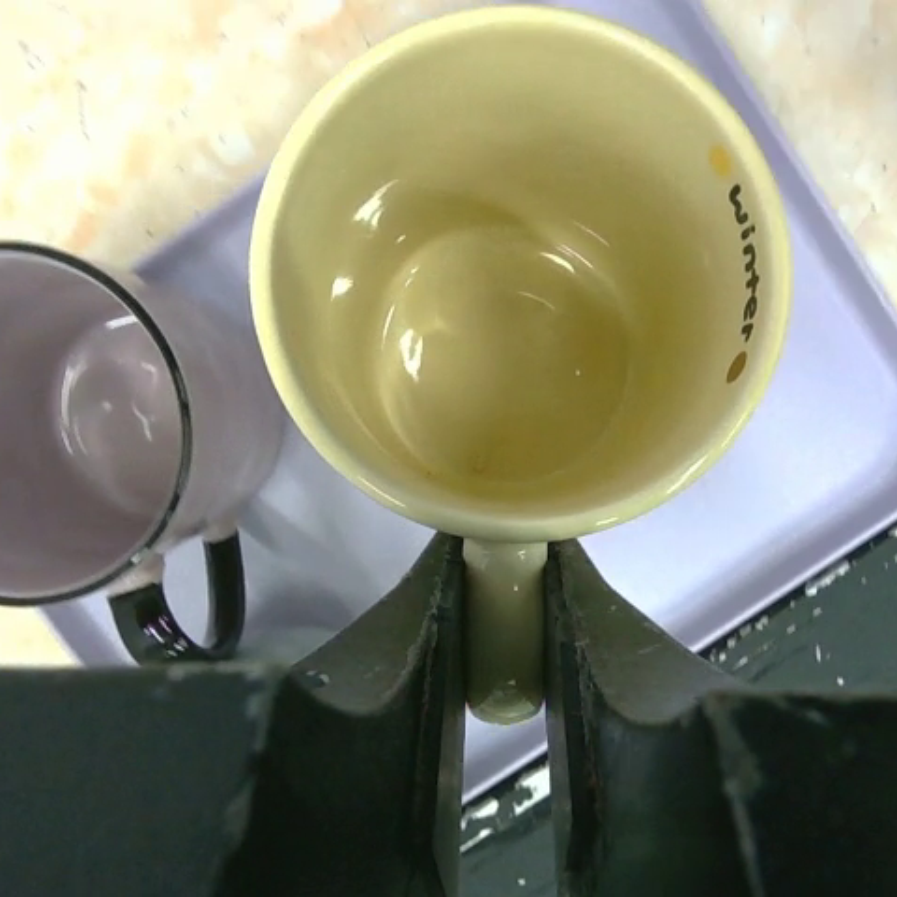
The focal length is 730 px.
Which of the purple-grey cup at pixel (38,421) and the cream cup at pixel (524,281) is at the front, depth-wise? Reply in plain English.
Answer: Should be the cream cup.
Do you know how wide the cream cup at pixel (524,281) is? Reply in plain English.
Answer: 7.4 centimeters or so.
depth from camera for the lavender tray at pixel (851,412)
Reply in plain English.
Answer: It's about 25.8 centimeters away.
